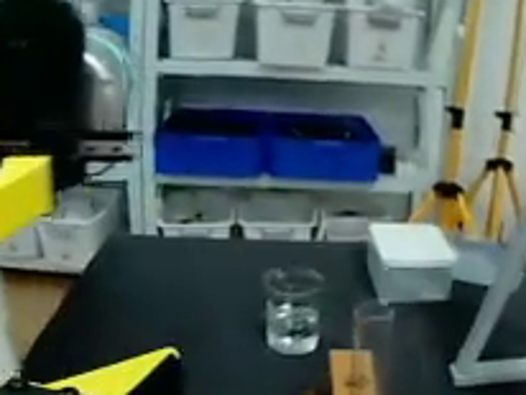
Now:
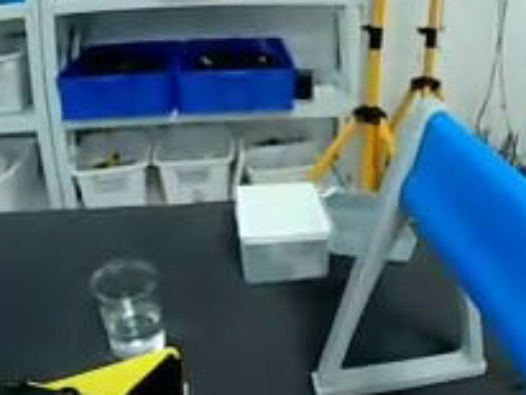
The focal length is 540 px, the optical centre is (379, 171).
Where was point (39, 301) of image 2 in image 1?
[189, 304]
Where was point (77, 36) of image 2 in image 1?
[169, 99]
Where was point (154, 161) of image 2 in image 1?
[239, 221]
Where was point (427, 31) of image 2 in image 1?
[504, 115]
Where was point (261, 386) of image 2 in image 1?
[405, 374]
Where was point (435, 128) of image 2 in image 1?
out of view
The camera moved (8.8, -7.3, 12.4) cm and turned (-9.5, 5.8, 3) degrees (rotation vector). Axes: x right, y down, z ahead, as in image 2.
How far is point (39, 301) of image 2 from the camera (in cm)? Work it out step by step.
Match in image 1: (189, 304)
Lens distortion: too large to triangulate
Depth by eye: about 51.9 cm
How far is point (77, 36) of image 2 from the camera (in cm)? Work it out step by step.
Match in image 1: (169, 99)
Lens distortion: too large to triangulate
Depth by eye: about 201.3 cm
